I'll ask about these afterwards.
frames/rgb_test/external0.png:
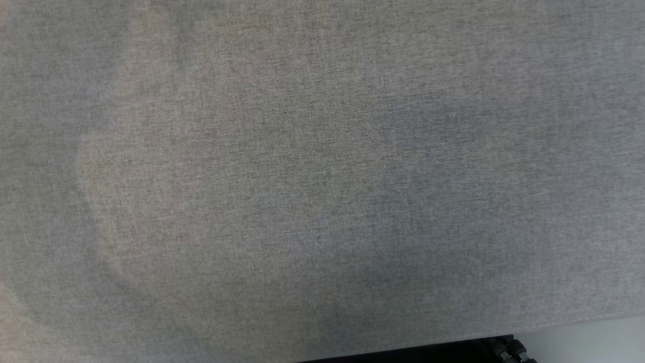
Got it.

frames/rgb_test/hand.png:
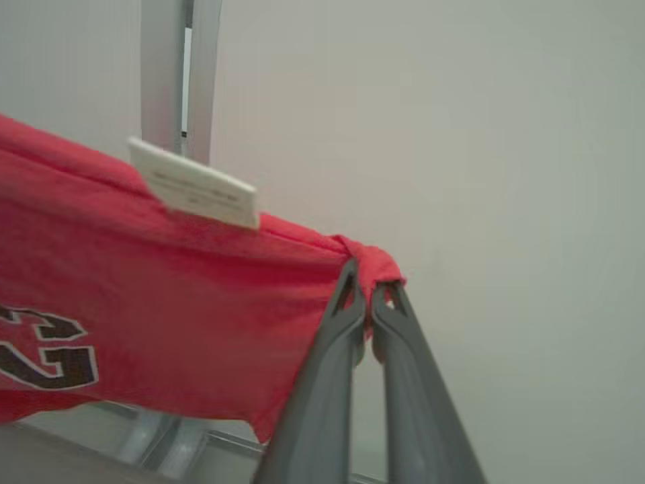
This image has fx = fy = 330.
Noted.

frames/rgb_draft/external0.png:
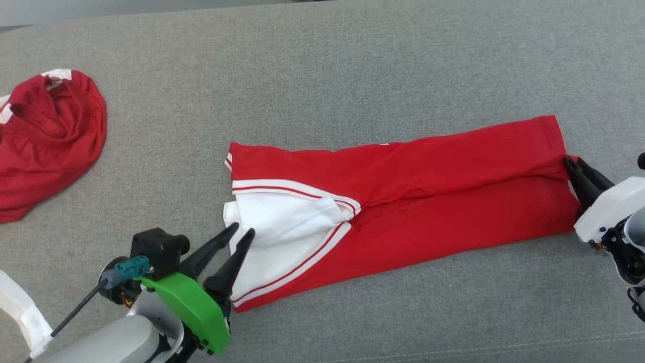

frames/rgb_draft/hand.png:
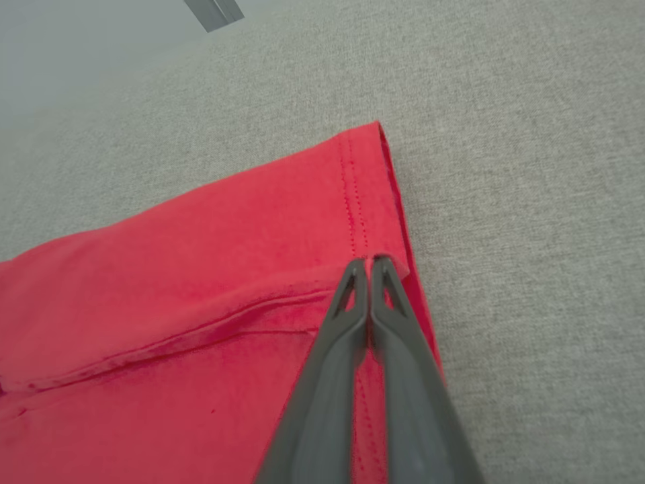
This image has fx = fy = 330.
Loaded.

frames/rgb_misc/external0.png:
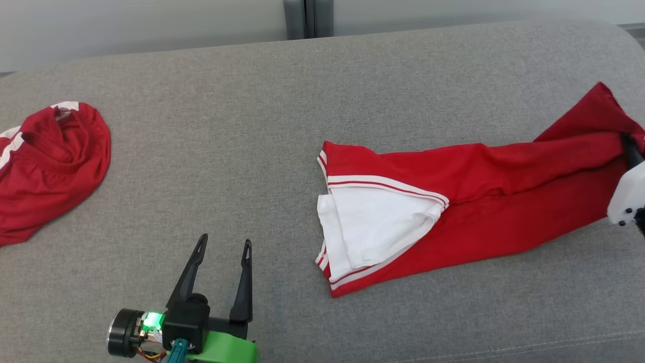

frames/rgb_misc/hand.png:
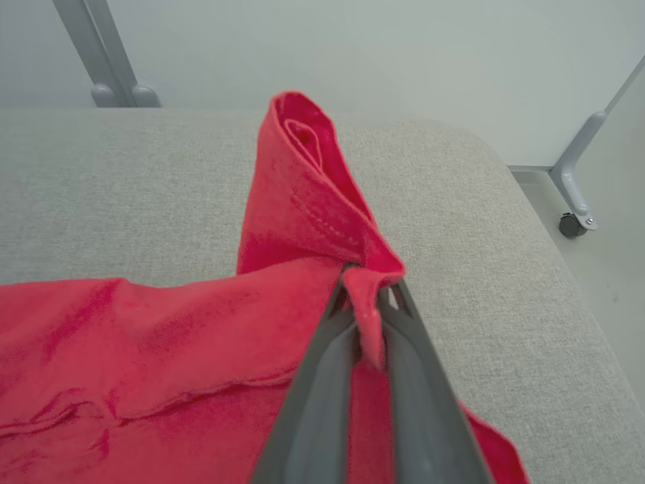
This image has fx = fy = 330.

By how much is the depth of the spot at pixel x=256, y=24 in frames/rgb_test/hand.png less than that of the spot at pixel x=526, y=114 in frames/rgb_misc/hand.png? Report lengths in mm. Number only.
351

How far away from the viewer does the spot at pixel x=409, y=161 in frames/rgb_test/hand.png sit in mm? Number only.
350

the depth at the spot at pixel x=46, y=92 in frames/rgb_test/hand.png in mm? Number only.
398

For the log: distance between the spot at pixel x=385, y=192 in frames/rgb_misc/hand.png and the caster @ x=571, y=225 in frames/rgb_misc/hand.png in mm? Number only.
757

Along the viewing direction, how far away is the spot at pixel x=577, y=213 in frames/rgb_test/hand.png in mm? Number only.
335

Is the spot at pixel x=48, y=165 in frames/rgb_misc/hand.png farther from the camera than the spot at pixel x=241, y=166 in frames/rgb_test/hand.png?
no

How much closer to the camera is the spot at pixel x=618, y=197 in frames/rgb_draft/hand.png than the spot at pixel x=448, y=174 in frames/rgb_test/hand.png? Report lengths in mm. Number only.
236

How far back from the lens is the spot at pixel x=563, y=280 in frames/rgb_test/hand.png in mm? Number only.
361

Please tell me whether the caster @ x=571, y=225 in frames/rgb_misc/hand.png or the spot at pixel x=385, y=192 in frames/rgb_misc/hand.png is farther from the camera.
caster @ x=571, y=225 in frames/rgb_misc/hand.png

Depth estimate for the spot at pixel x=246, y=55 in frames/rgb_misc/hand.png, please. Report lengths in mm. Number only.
582

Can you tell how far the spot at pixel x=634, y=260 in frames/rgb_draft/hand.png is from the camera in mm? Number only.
101

